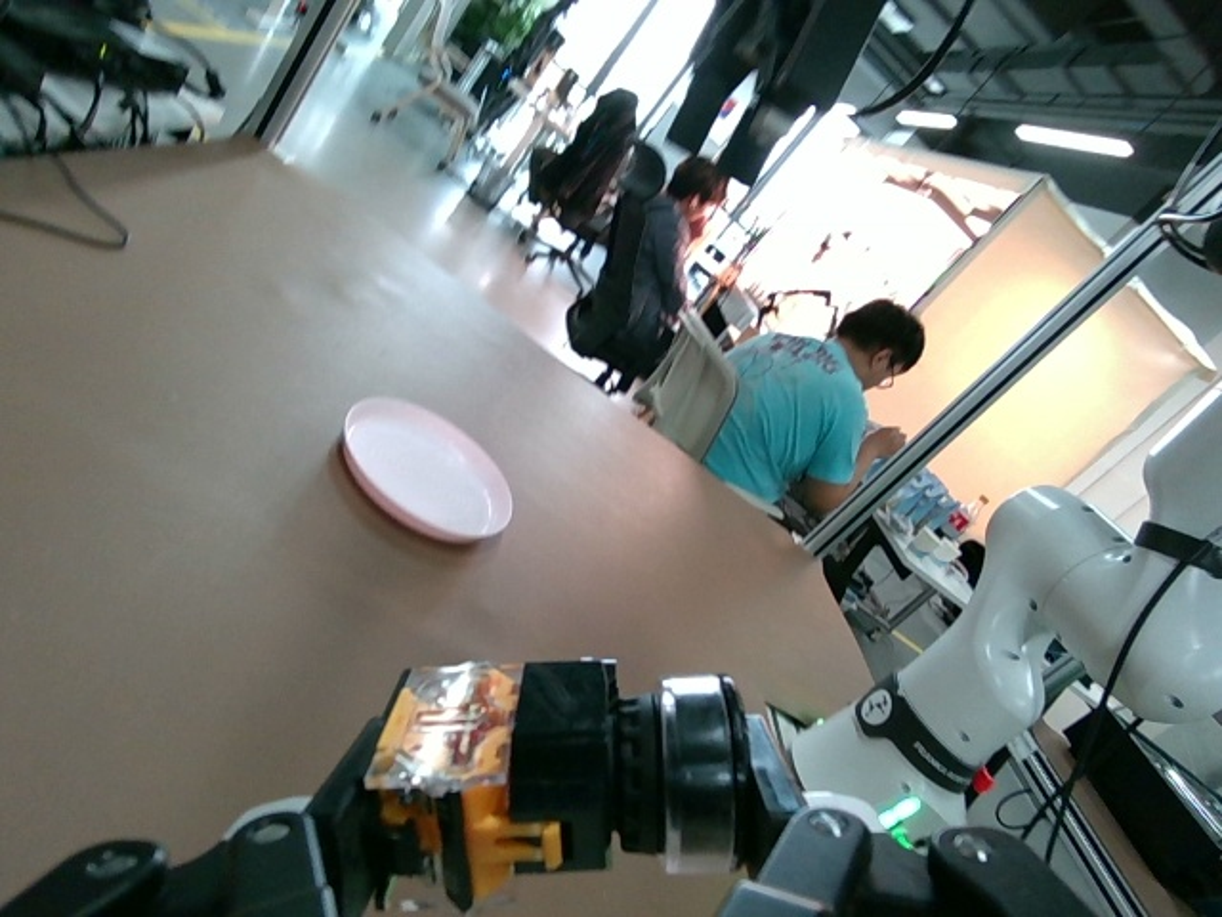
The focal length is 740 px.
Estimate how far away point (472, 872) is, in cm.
12.0
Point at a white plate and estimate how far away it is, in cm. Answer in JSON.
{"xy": [417, 467], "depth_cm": 74.5}
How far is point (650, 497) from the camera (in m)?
1.139
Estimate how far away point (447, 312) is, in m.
1.157
